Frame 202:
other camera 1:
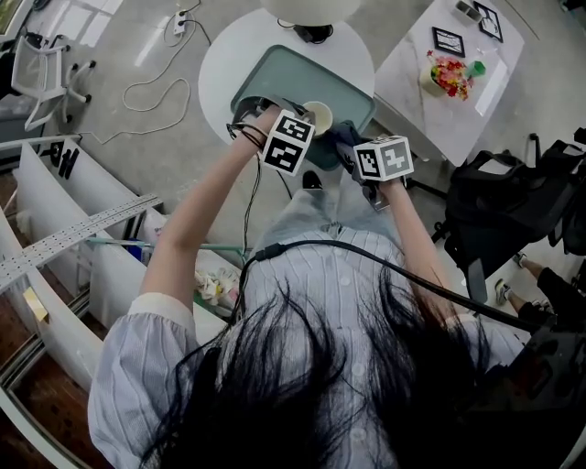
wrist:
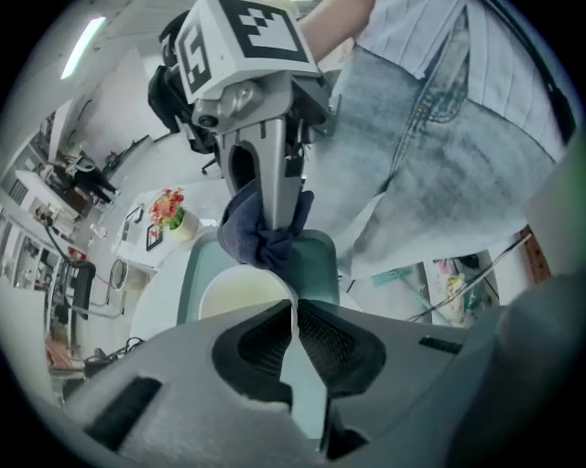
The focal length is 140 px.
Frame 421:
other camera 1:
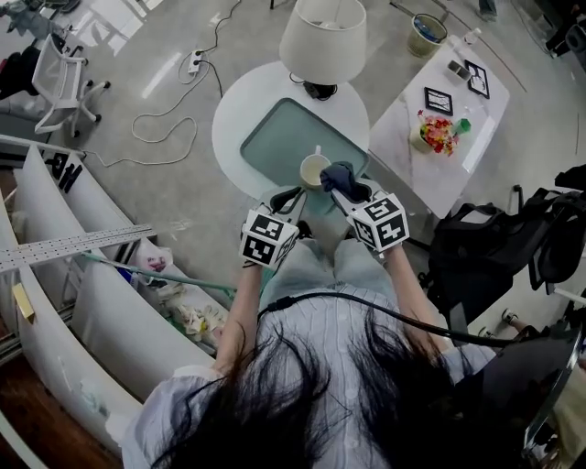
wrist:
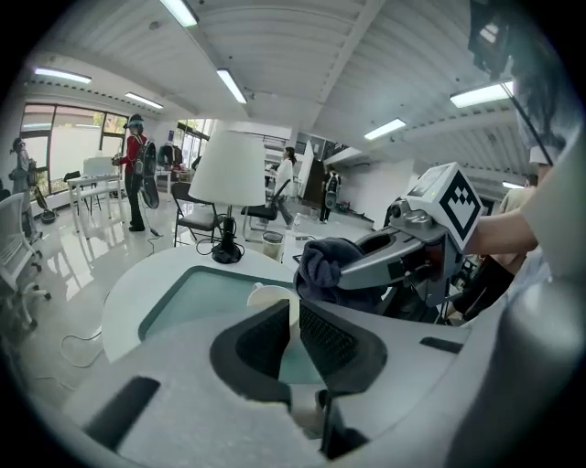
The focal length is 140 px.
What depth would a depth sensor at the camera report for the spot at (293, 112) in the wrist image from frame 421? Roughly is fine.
Its depth is about 2673mm.
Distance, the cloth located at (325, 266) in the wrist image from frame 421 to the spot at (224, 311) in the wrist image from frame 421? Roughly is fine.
Straight line: 239mm.
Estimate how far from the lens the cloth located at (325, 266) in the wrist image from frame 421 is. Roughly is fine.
The cloth located at (325, 266) in the wrist image from frame 421 sits about 141mm away.
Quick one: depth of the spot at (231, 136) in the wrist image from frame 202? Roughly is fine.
104mm from the camera.
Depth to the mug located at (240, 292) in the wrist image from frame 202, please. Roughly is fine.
The camera is 130mm from the mug located at (240, 292) in the wrist image from frame 202.
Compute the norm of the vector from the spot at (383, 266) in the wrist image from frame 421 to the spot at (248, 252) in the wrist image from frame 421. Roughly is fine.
Straight line: 447mm.
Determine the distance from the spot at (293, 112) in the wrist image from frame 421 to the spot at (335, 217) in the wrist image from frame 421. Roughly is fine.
Close to 3278mm.
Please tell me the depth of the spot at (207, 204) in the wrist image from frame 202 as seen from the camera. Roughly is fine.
It's roughly 574mm from the lens.
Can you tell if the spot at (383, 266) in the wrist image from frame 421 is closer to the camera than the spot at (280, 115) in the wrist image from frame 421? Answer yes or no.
yes
